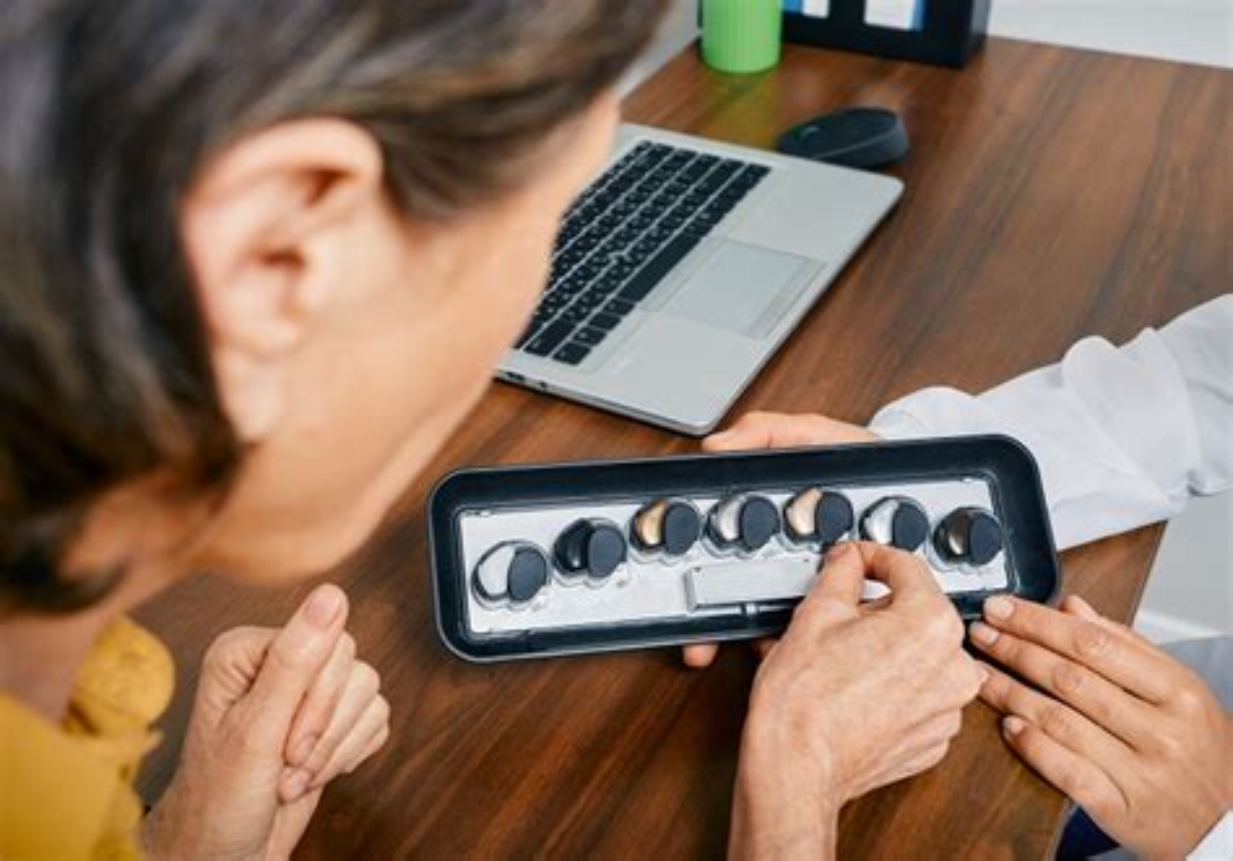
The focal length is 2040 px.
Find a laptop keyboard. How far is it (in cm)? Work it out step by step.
Position in the image: (630, 240)
Opposite edges: (524, 352), (711, 154)
Size in the image = sqrt((711 - 524)^2 + (352 - 154)^2) = 272 px
Actual size: about 16.9 cm
Distance from the camera = focal length * actual size / size in the image = 2040 * 16.9 / 272 = 126.8 cm
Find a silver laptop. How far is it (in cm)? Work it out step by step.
Position in the image: (688, 277)
Opposite edges: (511, 381), (864, 172)
Size in the image = sqrt((864 - 511)^2 + (381 - 172)^2) = 410 px
Actual size: about 24.9 cm
Distance from the camera = focal length * actual size / size in the image = 2040 * 24.9 / 410 = 123.9 cm
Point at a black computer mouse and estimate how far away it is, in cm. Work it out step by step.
Position in the image: (849, 139)
Opposite edges: (779, 141), (906, 136)
Size in the image = sqrt((906 - 779)^2 + (141 - 136)^2) = 127 px
Actual size: about 8.6 cm
Distance from the camera = focal length * actual size / size in the image = 2040 * 8.6 / 127 = 138.1 cm
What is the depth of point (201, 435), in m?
0.731
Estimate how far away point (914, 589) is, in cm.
99.1
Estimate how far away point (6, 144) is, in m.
0.682
